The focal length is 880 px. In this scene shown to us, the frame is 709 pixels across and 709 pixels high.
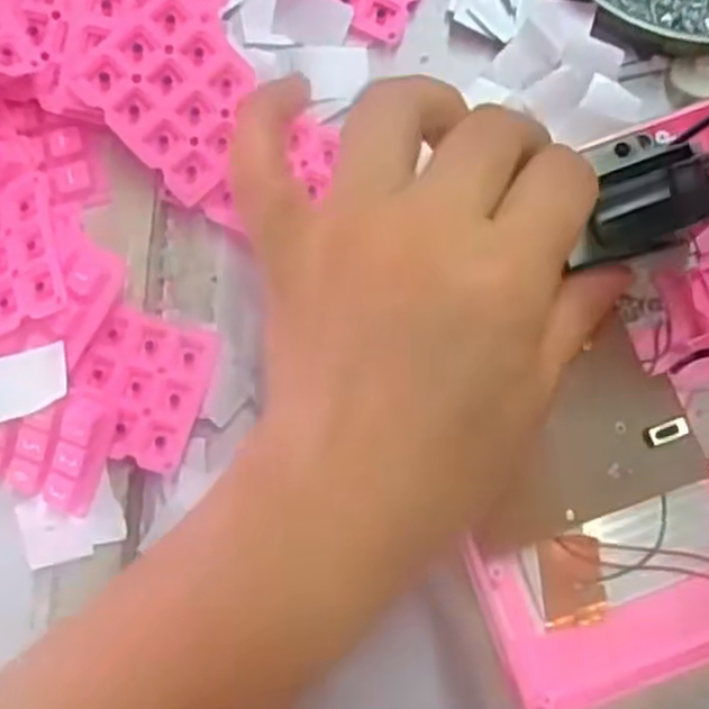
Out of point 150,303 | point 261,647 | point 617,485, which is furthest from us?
point 150,303

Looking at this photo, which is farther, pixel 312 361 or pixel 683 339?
pixel 683 339

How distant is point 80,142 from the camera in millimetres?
326

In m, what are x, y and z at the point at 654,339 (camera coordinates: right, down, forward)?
(0.099, -0.005, 0.285)

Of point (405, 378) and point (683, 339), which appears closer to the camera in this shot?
point (405, 378)

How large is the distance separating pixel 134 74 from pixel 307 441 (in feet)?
0.50

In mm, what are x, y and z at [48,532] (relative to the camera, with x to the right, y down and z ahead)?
(-105, 61, 317)

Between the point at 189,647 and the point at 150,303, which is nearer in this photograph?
the point at 189,647

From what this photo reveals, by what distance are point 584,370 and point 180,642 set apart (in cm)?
14.4

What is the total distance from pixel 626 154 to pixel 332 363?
0.12m

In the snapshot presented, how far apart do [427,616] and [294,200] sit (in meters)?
0.16

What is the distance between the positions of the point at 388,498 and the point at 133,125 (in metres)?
0.17

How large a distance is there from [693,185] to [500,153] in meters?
0.07

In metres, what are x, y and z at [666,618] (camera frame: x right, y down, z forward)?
(0.098, 0.082, 0.276)

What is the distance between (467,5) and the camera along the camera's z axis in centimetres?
32.5

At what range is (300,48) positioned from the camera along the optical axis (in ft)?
1.09

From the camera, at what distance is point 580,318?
0.842ft

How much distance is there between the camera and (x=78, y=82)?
0.984 ft

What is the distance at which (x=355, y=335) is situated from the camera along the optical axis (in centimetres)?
22.0

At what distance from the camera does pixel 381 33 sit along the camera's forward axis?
1.080 ft

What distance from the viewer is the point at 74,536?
1.041 ft

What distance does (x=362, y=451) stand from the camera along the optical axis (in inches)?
8.71

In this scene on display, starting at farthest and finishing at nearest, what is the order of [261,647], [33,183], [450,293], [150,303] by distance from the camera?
[150,303] > [33,183] > [261,647] > [450,293]
